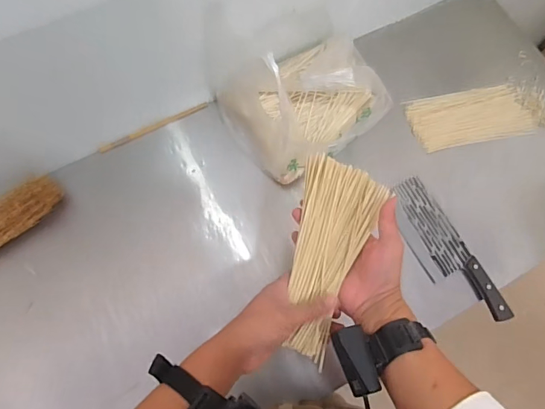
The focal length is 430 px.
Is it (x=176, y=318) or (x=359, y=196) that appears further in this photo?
(x=176, y=318)

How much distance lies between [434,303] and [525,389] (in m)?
1.124

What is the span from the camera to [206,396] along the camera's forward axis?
42.5 centimetres

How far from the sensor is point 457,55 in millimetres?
1089

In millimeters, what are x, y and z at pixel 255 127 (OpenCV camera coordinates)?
(-28, -131, 730)

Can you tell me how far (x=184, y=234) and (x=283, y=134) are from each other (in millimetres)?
284

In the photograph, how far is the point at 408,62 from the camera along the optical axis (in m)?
1.061

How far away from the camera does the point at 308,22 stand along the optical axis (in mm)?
812

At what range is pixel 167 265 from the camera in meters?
0.768

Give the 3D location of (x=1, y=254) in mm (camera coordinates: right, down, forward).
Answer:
(-480, 89, 767)

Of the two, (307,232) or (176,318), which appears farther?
(176,318)

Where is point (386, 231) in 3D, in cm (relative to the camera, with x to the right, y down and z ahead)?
(13.9, 3.3, 51.4)

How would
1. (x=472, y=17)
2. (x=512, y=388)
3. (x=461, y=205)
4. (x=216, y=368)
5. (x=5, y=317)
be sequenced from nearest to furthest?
(x=216, y=368)
(x=5, y=317)
(x=461, y=205)
(x=472, y=17)
(x=512, y=388)

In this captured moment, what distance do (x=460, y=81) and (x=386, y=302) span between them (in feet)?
2.835

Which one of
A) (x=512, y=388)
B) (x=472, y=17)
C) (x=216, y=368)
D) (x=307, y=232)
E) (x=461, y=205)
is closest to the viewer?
(x=216, y=368)

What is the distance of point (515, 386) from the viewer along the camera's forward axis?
5.131ft

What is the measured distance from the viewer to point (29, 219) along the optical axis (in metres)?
0.757

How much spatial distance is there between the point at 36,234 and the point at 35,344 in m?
0.191

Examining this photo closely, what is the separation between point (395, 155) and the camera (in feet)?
3.111

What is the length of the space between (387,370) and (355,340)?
47 mm

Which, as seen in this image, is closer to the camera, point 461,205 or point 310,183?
point 310,183

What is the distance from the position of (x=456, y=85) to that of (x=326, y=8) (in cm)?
50.4

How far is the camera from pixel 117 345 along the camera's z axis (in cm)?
72.5
